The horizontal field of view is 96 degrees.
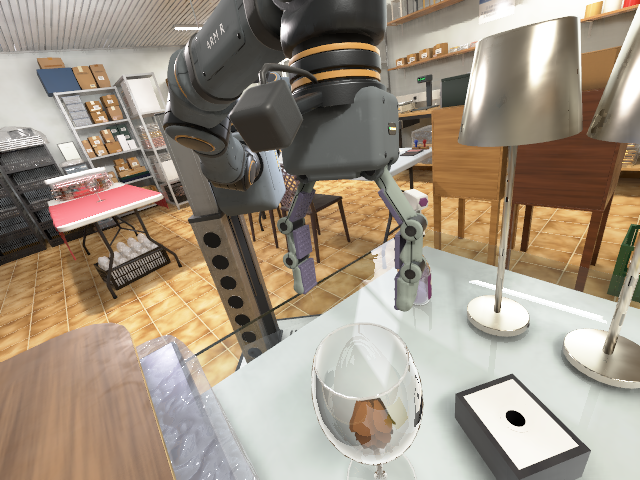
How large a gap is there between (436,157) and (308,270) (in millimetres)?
1814

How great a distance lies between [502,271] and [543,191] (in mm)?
1331

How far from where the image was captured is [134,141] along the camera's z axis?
4.739 metres

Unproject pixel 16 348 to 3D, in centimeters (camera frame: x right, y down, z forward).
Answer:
(-222.5, 79.5, 212.5)

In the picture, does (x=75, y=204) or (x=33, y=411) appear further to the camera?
(x=75, y=204)

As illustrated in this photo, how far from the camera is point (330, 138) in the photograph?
19.0 cm

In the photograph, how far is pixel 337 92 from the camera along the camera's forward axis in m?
0.174

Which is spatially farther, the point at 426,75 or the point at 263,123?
the point at 426,75

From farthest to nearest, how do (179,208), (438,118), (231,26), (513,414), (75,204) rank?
1. (179,208)
2. (75,204)
3. (438,118)
4. (513,414)
5. (231,26)

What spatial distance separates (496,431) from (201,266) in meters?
2.805

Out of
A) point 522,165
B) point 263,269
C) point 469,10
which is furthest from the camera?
point 469,10

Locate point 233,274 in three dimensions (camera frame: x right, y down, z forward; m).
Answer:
(-0.305, 0.122, 1.022)

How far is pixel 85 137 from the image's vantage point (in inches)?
182.98

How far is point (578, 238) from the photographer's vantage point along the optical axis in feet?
6.783

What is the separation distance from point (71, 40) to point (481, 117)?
576.8 cm

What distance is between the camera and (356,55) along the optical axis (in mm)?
173

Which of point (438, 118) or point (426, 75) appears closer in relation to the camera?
point (438, 118)

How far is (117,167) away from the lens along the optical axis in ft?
15.451

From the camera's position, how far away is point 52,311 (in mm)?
2532

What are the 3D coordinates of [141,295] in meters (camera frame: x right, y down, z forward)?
(-1.537, 0.478, 2.496)

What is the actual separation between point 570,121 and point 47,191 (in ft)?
20.045

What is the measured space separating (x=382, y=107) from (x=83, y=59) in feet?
20.469

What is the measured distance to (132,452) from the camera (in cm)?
34.0
